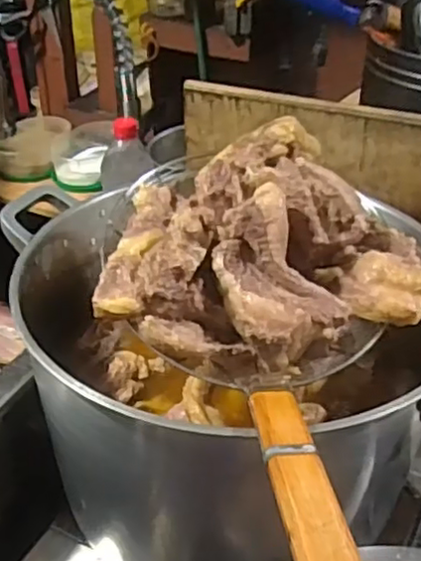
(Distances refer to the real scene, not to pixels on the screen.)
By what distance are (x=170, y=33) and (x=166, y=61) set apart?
0.170 ft

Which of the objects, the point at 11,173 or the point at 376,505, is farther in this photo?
the point at 11,173

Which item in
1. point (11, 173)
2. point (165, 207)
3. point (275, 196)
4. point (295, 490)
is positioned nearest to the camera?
point (295, 490)

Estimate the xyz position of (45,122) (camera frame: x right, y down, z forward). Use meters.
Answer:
(-0.383, -0.360, 1.599)

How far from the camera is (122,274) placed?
56.4cm

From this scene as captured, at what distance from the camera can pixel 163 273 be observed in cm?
55.3

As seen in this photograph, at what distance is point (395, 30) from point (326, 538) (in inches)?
26.57

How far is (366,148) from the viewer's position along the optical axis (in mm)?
856

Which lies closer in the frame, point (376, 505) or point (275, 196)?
point (275, 196)

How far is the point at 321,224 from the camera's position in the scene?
0.61m

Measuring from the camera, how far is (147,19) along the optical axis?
1347mm

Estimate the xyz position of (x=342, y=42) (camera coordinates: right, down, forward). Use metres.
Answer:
(0.211, -0.382, 1.168)

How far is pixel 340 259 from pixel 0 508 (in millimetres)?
508

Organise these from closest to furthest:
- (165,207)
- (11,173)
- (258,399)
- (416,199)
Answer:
1. (258,399)
2. (165,207)
3. (416,199)
4. (11,173)

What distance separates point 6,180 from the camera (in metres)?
1.39

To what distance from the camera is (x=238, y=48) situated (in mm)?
1280

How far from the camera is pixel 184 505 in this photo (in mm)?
679

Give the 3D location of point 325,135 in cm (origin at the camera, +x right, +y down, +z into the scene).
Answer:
(13.9, -17.4, 86.6)

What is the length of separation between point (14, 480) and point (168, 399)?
0.834ft

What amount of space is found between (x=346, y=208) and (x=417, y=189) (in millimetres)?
273

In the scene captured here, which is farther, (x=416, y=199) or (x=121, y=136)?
(x=121, y=136)

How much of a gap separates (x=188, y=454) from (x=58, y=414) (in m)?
0.13

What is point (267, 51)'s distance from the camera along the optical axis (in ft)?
4.11
